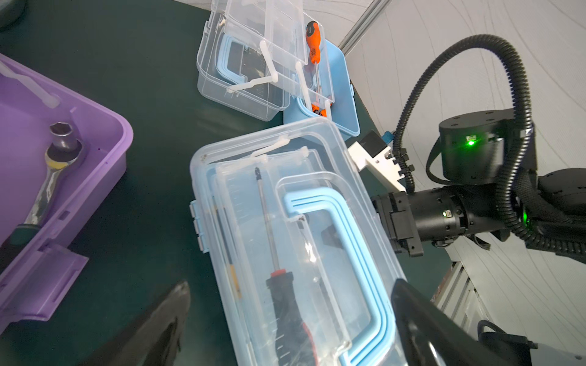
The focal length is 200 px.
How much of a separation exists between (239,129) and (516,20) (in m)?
0.594

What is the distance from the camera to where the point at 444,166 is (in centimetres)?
21.7

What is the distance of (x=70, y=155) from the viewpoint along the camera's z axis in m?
0.205

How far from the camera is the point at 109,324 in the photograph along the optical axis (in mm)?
187

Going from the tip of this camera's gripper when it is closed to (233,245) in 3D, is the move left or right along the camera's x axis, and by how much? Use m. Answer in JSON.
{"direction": "left", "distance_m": 0.047}

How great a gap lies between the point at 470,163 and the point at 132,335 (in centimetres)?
26.2

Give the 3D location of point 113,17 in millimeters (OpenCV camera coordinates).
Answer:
(-266, -227, 306)

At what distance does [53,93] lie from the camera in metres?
0.181

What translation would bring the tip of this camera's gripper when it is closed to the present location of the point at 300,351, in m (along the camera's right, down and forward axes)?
(0.007, 0.070, 0.057)

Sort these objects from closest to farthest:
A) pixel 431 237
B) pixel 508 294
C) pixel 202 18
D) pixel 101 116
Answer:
pixel 101 116
pixel 431 237
pixel 202 18
pixel 508 294

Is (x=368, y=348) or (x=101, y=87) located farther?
(x=101, y=87)

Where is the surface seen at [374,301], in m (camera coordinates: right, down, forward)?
(0.069, 0.095, 0.169)

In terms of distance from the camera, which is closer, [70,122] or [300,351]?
[300,351]

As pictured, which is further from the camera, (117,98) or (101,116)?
(117,98)

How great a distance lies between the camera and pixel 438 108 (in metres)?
0.535

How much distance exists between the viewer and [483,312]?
529mm

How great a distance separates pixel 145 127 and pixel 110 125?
8.0 cm

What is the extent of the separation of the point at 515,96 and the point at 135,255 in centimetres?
37.3

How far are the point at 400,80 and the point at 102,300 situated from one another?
0.738 meters

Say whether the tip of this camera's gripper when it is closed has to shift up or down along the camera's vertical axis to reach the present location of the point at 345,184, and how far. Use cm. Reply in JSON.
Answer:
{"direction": "up", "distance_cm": 4.6}

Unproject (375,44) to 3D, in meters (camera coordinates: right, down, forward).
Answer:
(0.258, -0.386, 0.625)

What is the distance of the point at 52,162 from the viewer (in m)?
0.199

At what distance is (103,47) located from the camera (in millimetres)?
280

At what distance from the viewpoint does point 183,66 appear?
1.114ft

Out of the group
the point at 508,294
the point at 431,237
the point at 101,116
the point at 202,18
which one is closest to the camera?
the point at 101,116

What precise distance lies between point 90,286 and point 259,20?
346 mm

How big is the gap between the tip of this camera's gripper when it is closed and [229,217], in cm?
9.3
